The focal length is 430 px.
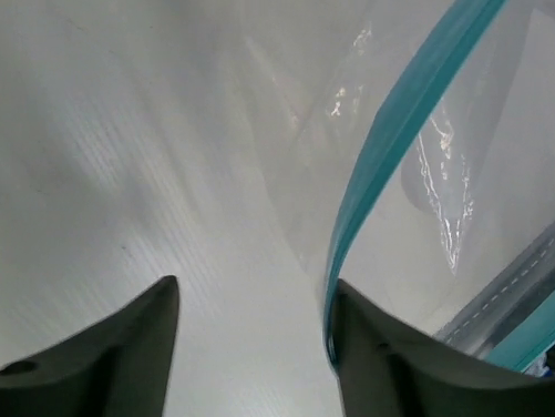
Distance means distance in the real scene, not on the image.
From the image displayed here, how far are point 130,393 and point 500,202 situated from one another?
1.257ft

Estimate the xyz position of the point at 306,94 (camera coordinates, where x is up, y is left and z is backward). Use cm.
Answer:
(6.9, -1.7, -26.8)

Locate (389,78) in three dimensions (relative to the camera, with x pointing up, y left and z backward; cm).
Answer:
(8.8, -7.6, -30.1)

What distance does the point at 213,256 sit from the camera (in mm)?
250

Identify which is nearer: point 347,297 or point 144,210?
point 347,297

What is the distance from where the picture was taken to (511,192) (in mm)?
398

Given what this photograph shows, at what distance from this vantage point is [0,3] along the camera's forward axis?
181 millimetres

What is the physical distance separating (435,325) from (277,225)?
0.192 m

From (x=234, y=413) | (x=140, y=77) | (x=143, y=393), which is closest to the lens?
(x=143, y=393)

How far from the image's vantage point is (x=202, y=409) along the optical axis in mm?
262

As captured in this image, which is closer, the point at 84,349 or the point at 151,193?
the point at 84,349

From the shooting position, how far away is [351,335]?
0.113m

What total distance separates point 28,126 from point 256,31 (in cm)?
12.9

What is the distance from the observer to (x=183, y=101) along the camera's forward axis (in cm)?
22.8

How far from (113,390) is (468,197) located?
1.143 ft

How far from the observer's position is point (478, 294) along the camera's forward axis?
398mm

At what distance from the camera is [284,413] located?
0.976 ft

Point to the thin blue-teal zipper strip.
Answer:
(403,129)
